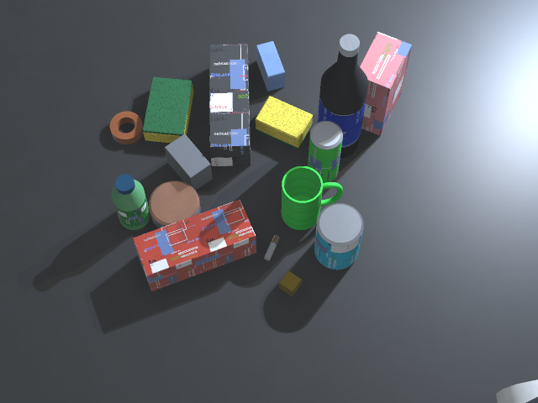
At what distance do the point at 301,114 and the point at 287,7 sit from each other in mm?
259

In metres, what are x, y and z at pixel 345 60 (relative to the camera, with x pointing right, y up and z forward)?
(0.116, 0.212, 1.509)

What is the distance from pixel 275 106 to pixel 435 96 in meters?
0.29

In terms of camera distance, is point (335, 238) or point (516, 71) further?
point (516, 71)

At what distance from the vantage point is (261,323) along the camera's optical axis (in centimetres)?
161.8

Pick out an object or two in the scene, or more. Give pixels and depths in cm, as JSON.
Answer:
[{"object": "box", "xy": [188, 162], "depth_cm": 167.9}, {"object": "block", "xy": [270, 65], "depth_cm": 176.7}]

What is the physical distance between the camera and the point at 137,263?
1663mm

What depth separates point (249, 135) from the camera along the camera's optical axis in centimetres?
168.3

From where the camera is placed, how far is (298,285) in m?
1.63

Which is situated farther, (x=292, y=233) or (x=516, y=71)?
(x=516, y=71)

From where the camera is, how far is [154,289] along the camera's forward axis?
1635 millimetres

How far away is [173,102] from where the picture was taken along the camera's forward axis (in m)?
1.75

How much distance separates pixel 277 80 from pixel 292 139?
0.401 feet

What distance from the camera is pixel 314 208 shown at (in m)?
1.63

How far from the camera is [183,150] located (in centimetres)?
168.8

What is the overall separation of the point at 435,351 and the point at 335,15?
2.179 ft

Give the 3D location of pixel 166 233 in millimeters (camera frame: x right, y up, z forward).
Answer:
(-164, -52, 1607)

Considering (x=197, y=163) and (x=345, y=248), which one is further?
(x=197, y=163)
